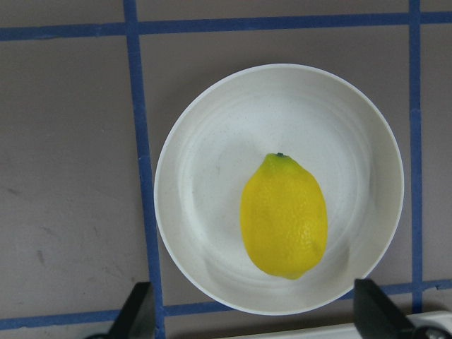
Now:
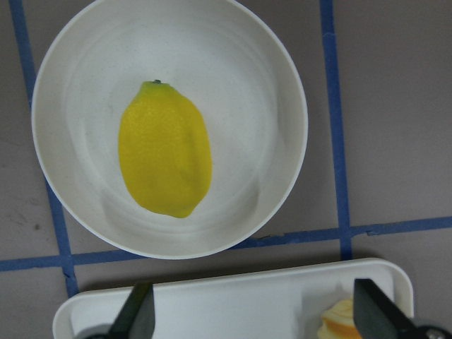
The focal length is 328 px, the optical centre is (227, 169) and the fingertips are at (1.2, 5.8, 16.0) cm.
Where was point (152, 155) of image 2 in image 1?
[287, 227]
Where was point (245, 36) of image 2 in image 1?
[348, 111]
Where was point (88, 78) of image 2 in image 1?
[201, 141]
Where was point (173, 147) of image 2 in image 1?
[305, 220]
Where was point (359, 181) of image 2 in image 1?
[432, 241]
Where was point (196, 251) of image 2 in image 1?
[293, 306]
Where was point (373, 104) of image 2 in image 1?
[449, 172]
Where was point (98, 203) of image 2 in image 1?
[200, 259]
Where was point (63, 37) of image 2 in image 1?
[193, 107]
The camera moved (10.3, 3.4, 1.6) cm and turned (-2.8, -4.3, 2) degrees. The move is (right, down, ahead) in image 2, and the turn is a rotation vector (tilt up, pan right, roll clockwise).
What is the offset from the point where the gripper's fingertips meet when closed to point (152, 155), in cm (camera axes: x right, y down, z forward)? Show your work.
Match in image 1: (287, 227)
Lens distortion: small
Corrected for the turn = (287, 227) rotated by (2.8, 4.3, -2) degrees = (314, 209)
Shift in x = 314 - 152 = 162 px
Pixels from centre = 314 - 227 = 87 px
Depth = (focal length * move right - pixels from centre * move ahead) / shift = (328 * 10.3 - 87 * 1.6) / 162 = (3378.4 - 139.2) / 162 = 3239.2 / 162 = 20.0 cm
Right of the camera = (x - centre x) * depth / focal length = (152 - 227) * 20.0 / 328 = -4.6 cm
Down from the camera = (y - centre y) * depth / focal length = (155 - 169) * 20.0 / 328 = -0.9 cm
From the fingertips = (right, down, depth) - fingertips = (-4.6, -0.9, 20.0) - (1.2, 5.8, 16.0) = (-5.8, -6.7, 4.0) cm
Is that point where the fingertips would close? no
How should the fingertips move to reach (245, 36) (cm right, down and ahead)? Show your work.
Match in image 1: (348, 111)
Lens distortion: small
Corrected for the turn = (348, 111) rotated by (2.8, 4.3, -2) degrees = (376, 87)
Shift in x = 376 - 245 = 131 px
Pixels from centre = 376 - 227 = 149 px
Depth = (focal length * move right - pixels from centre * move ahead) / shift = (328 * 10.3 - 149 * 1.6) / 131 = (3378.4 - 238.4) / 131 = 3140 / 131 = 24.0 cm
Right of the camera = (x - centre x) * depth / focal length = (245 - 227) * 24.0 / 328 = 1.3 cm
Down from the camera = (y - centre y) * depth / focal length = (36 - 169) * 24.0 / 328 = -9.7 cm
From the fingertips = (right, down, depth) - fingertips = (1.3, -9.7, 24.0) - (1.2, 5.8, 16.0) = (0.1, -15.5, 8.0) cm
Is that point where the fingertips would close? no
